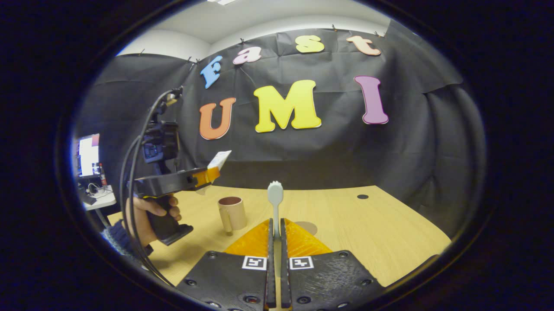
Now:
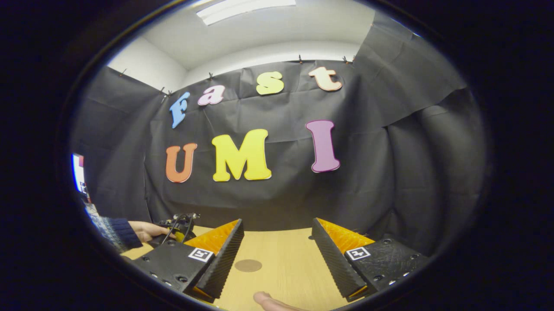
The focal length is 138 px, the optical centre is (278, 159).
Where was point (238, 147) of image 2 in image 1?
[284, 97]
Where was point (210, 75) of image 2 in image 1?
[242, 40]
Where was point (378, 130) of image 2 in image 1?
[418, 95]
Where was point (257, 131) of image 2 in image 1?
[304, 82]
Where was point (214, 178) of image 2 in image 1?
[257, 129]
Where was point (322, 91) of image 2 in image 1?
[363, 54]
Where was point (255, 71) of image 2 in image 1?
[291, 35]
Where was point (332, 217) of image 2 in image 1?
[379, 176]
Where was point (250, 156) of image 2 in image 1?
[298, 104]
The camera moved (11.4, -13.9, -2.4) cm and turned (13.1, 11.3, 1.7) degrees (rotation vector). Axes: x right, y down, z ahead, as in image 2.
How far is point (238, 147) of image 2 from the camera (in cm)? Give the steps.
Same point in image 1: (284, 97)
Lens distortion: too large to triangulate
Depth by eye ≈ 78.7 cm
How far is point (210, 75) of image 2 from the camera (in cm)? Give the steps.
Same point in image 1: (242, 40)
Lens distortion: too large to triangulate
Depth by eye ≈ 100.4 cm
